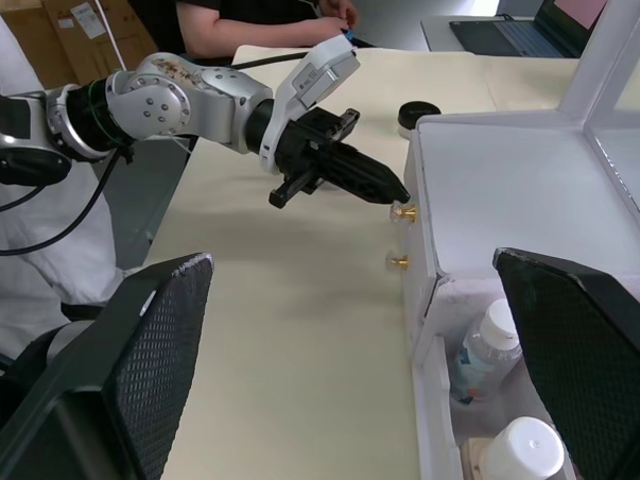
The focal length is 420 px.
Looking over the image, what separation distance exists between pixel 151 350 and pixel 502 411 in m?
0.28

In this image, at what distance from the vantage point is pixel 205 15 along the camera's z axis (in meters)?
0.84

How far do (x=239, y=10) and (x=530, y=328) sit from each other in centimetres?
100.4

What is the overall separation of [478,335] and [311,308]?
0.15 metres

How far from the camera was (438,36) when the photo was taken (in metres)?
0.99

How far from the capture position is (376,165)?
1.037ft

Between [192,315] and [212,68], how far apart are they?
0.969 ft

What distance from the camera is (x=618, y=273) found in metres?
0.23

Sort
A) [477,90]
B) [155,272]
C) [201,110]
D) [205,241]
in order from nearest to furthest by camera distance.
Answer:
[155,272]
[201,110]
[205,241]
[477,90]

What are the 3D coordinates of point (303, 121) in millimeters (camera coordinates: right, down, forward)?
(-13, -90, 313)

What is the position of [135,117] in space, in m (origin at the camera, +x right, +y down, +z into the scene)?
(-0.147, -0.098, 0.326)

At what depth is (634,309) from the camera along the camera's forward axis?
0.07 m

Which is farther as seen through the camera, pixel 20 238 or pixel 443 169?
pixel 20 238

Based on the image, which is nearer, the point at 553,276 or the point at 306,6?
the point at 553,276

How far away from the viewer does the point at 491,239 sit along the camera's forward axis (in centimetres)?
25.2

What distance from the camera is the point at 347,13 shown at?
1.04 meters

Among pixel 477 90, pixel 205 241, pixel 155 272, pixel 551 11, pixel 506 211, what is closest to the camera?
pixel 155 272

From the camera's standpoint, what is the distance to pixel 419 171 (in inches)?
12.01

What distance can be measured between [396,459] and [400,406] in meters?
0.04

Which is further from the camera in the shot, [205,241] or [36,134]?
[205,241]

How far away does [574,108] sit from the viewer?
32.2 cm

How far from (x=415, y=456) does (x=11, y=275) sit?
0.76 metres

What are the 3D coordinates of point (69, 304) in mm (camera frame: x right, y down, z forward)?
(-571, 146, 936)
